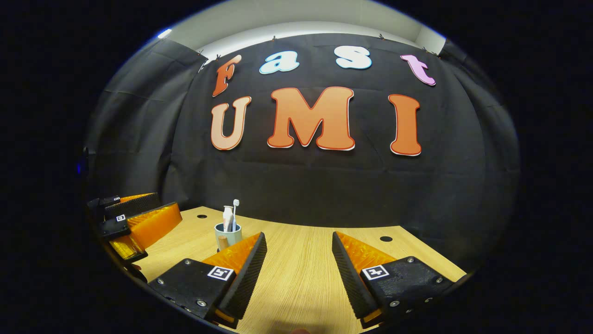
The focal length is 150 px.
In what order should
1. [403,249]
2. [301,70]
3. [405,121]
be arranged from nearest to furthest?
1. [403,249]
2. [405,121]
3. [301,70]

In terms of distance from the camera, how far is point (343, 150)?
1.752ft

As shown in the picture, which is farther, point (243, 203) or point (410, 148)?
point (243, 203)

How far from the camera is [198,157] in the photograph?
0.730 meters

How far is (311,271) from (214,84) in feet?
4.248

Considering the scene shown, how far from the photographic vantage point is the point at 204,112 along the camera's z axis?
74.7 cm

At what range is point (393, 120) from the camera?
1.541 feet

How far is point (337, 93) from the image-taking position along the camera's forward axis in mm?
512

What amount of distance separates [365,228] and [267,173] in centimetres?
50.9

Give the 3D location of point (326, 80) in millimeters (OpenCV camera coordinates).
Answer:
(126, -450, 519)

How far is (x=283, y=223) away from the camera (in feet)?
2.120

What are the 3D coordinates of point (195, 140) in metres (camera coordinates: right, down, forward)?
(-0.620, -0.213, 0.719)

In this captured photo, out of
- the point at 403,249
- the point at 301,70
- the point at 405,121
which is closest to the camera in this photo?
the point at 403,249

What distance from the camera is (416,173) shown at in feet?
1.533

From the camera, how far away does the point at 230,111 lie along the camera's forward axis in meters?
0.655

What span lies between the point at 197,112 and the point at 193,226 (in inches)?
30.47

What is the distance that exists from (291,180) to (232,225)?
12.33 inches

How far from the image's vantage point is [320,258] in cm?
37.5

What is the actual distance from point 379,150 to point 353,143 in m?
0.109

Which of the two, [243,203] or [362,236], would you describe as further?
[243,203]

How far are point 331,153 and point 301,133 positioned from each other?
0.148m

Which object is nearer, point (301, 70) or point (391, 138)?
point (391, 138)

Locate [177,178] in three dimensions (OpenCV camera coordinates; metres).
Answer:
(-0.745, 0.052, 0.691)
